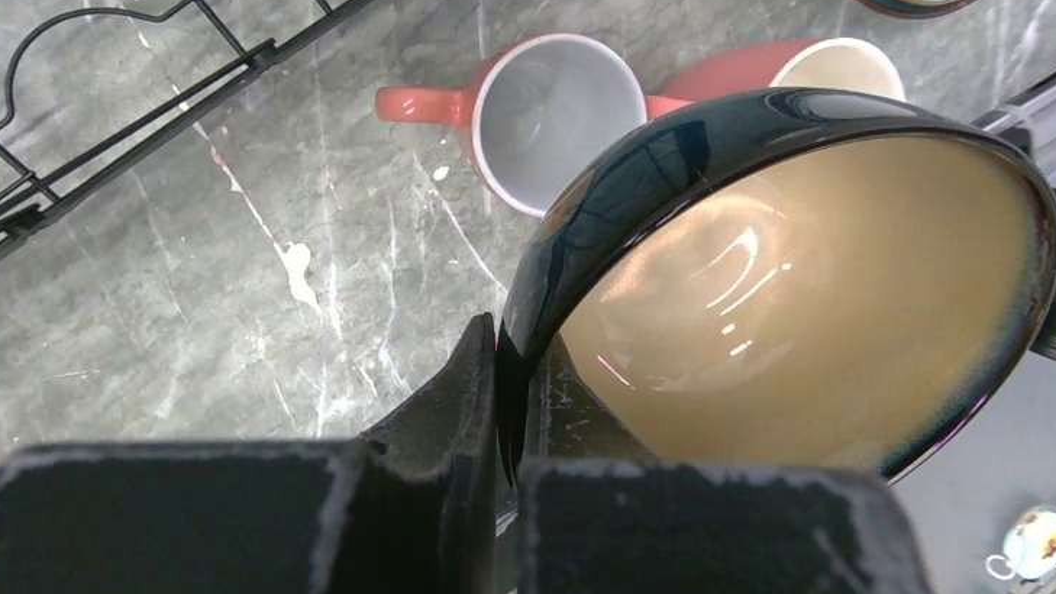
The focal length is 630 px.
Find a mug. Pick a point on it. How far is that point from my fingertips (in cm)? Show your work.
Where the fingertips would meet: pixel (524, 335), depth ≈ 14.9 cm
Mug: pixel (1036, 541), depth ≈ 57.8 cm
Ahead = object depth - fingertip depth = 57.8 - 14.9 = 42.9 cm
Right of the fingertips ≈ 46.0 cm
Down from the fingertips ≈ 24.3 cm
Distance = sqrt(ahead^2 + right^2 + down^2) = sqrt(42.9^2 + 46.0^2 + 24.3^2) = 67.4 cm
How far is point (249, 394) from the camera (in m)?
0.307
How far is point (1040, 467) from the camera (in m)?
0.584
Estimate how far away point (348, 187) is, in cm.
29.6
